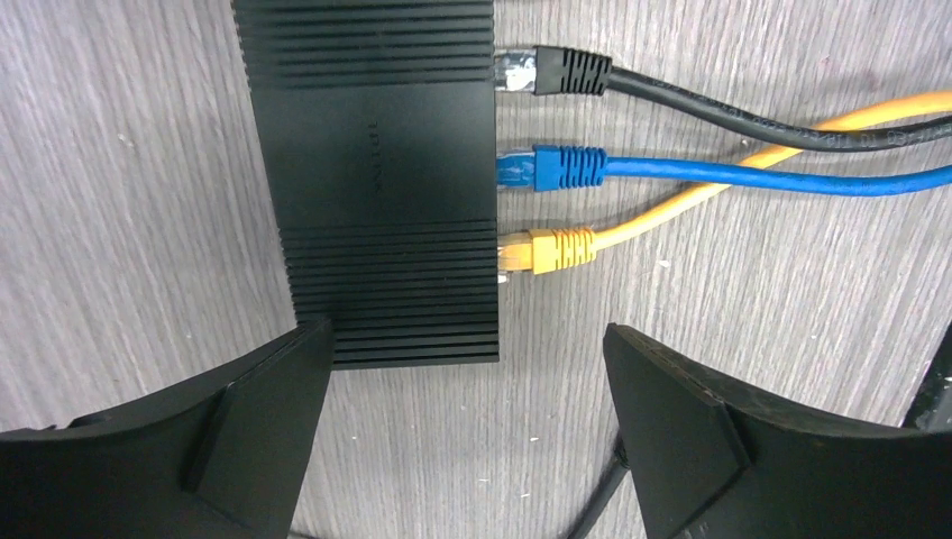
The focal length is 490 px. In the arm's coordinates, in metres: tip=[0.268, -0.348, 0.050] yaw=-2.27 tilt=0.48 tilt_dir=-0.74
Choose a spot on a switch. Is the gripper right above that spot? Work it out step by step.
Switch: at (382, 168)
Spot straight below the gripper: (465, 318)
Gap right in the picture ≈ -0.024 m
Gap up in the picture ≈ 0.048 m
Picture right, in the arm's axes = (cos(yaw), sin(yaw)) = (cos(-2.27), sin(-2.27)) = (-0.644, -0.765)
Picture up, in the arm's axes = (-sin(yaw), cos(yaw)) = (0.765, -0.644)
Move = gap right × picture right + gap up × picture up = -0.024 × (-0.644, -0.765) + 0.048 × (0.765, -0.644) = (0.052, -0.013) m
New position = tip + move = (0.268, -0.348) + (0.052, -0.013) = (0.320, -0.361) m
Distance to move = √(0.052² + (-0.013)²) = 0.054 m
Lined up (within 0.02 m)? 0.054 ≥ 0.02, so no
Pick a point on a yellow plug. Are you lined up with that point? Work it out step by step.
Yellow plug: at (556, 249)
Spot straight below the gripper: (465, 318)
Gap right in the picture ≈ 0.029 m
Gap up in the picture ≈ 0.019 m
Picture right, in the arm's axes = (cos(yaw), sin(yaw)) = (cos(-2.27), sin(-2.27)) = (-0.644, -0.765)
Picture up, in the arm's axes = (-sin(yaw), cos(yaw)) = (0.765, -0.644)
Move = gap right × picture right + gap up × picture up = 0.029 × (-0.644, -0.765) + 0.019 × (0.765, -0.644) = (-0.004, -0.034) m
New position = tip + move = (0.268, -0.348) + (-0.004, -0.034) = (0.264, -0.382) m
Distance to move = √((-0.004)² + (-0.034)²) = 0.034 m
Lined up (within 0.02 m)? 0.034 ≥ 0.02, so no
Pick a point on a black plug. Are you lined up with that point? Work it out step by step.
Black plug: at (567, 71)
Spot straight below the gripper: (465, 318)
Gap right in the picture ≈ 0.029 m
Gap up in the picture ≈ 0.074 m
Picture right, in the arm's axes = (cos(yaw), sin(yaw)) = (cos(-2.27), sin(-2.27)) = (-0.644, -0.765)
Picture up, in the arm's axes = (-sin(yaw), cos(yaw)) = (0.765, -0.644)
Move = gap right × picture right + gap up × picture up = 0.029 × (-0.644, -0.765) + 0.074 × (0.765, -0.644) = (0.038, -0.070) m
New position = tip + move = (0.268, -0.348) + (0.038, -0.070) = (0.306, -0.418) m
Distance to move = √(0.038² + (-0.070)²) = 0.080 m
Lined up (within 0.02 m)? 0.080 ≥ 0.02, so no
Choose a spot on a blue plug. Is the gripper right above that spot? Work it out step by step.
Blue plug: at (561, 168)
Spot straight below the gripper: (465, 318)
Gap right in the picture ≈ 0.029 m
Gap up in the picture ≈ 0.046 m
Picture right, in the arm's axes = (cos(yaw), sin(yaw)) = (cos(-2.27), sin(-2.27)) = (-0.644, -0.765)
Picture up, in the arm's axes = (-sin(yaw), cos(yaw)) = (0.765, -0.644)
Move = gap right × picture right + gap up × picture up = 0.029 × (-0.644, -0.765) + 0.046 × (0.765, -0.644) = (0.017, -0.052) m
New position = tip + move = (0.268, -0.348) + (0.017, -0.052) = (0.285, -0.400) m
Distance to move = √(0.017² + (-0.052)²) = 0.055 m
Lined up (within 0.02 m)? 0.055 ≥ 0.02, so no
